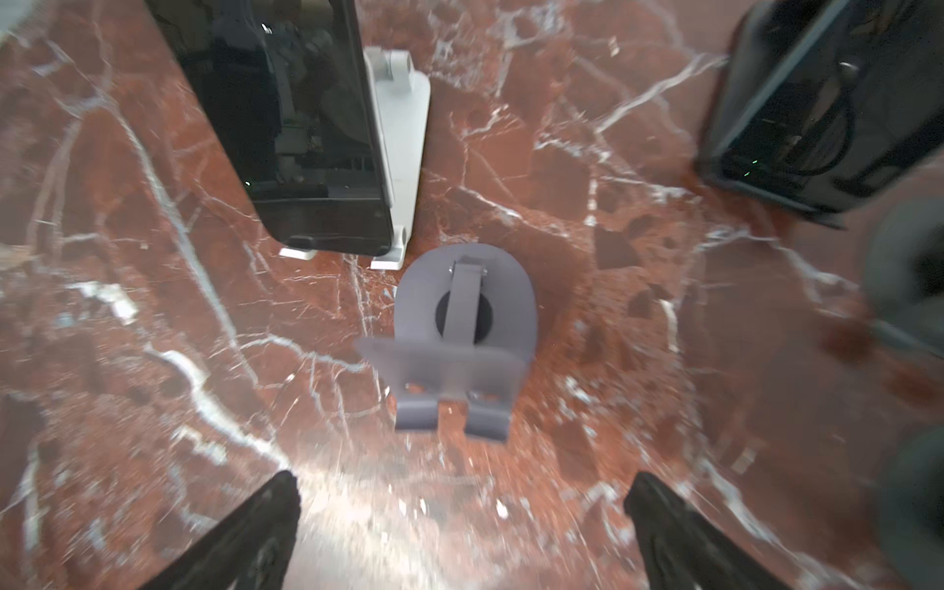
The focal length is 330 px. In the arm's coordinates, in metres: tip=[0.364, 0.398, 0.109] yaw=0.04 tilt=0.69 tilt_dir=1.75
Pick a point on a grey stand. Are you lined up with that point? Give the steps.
Grey stand: at (462, 332)
Spot straight below the gripper: (471, 439)
Gap right in the image ≈ -0.004 m
Gap up in the image ≈ 0.049 m
Image right, in the arm's axes = (cos(yaw), sin(yaw)) = (cos(0.04), sin(0.04)) = (0.999, 0.040)
Image up, in the arm's axes = (-sin(yaw), cos(yaw)) = (-0.040, 0.999)
Move = gap right · image right + gap up · image up = -0.004 · (0.999, 0.040) + 0.049 · (-0.040, 0.999) = (-0.006, 0.049) m
Target = tip + move = (0.364, 0.398) + (-0.006, 0.049) = (0.358, 0.447) m
Distance to move = √((-0.006)² + 0.049²) = 0.049 m
Lined up (within 0.02 m)? 0.049 ≥ 0.02, so no
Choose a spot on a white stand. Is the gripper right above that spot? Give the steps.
White stand: at (403, 128)
Spot straight below the gripper: (471, 439)
Gap right in the image ≈ -0.040 m
Gap up in the image ≈ 0.168 m
Image right, in the arm's axes = (cos(yaw), sin(yaw)) = (cos(0.04), sin(0.04)) = (0.999, 0.040)
Image up, in the arm's axes = (-sin(yaw), cos(yaw)) = (-0.040, 0.999)
Move = gap right · image right + gap up · image up = -0.040 · (0.999, 0.040) + 0.168 · (-0.040, 0.999) = (-0.047, 0.166) m
Target = tip + move = (0.364, 0.398) + (-0.047, 0.166) = (0.317, 0.564) m
Distance to move = √((-0.047)² + 0.166²) = 0.173 m
Lined up (within 0.02 m)? 0.173 ≥ 0.02, so no
